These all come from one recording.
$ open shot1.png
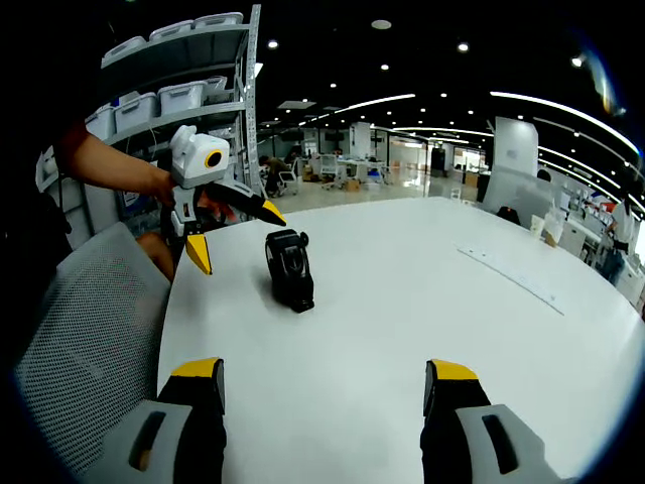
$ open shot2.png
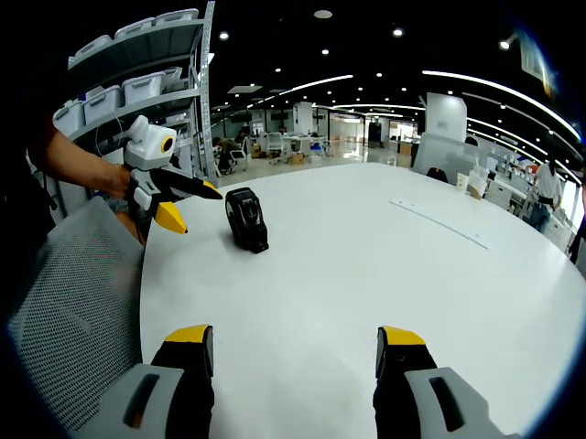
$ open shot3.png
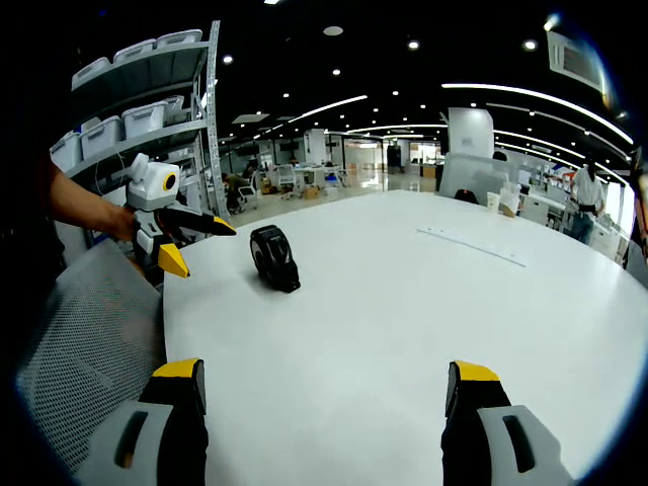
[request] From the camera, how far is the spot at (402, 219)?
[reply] 0.61 m
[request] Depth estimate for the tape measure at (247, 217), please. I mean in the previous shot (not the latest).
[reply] 0.28 m
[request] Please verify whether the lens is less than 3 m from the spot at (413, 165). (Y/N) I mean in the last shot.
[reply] N
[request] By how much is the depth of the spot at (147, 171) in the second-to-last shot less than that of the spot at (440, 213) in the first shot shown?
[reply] 0.48 m
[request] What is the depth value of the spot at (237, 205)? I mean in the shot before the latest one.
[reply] 0.28 m
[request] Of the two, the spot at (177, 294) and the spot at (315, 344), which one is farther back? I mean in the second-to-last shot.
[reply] The spot at (177, 294)
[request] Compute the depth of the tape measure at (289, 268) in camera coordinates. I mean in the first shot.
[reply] 0.26 m
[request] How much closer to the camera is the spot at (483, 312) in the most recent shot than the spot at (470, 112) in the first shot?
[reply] 3.05 m
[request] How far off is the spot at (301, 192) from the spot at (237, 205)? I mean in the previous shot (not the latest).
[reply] 0.28 m
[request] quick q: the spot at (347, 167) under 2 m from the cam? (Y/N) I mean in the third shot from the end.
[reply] N
